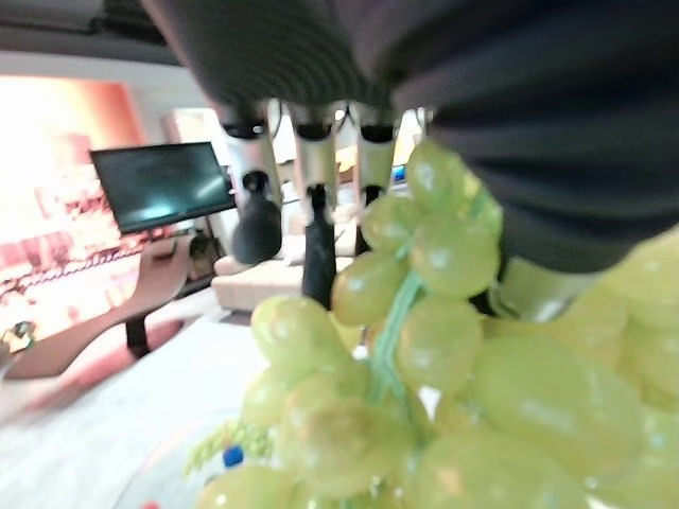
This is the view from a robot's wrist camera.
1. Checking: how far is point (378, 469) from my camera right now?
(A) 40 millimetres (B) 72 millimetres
B
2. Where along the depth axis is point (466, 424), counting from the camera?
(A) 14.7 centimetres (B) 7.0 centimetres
B
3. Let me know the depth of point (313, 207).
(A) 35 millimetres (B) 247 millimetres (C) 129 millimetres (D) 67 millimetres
C
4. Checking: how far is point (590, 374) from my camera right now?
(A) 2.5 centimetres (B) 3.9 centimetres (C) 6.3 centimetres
C
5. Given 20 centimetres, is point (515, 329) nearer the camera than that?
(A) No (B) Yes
B
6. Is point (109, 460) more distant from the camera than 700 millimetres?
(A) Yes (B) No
A
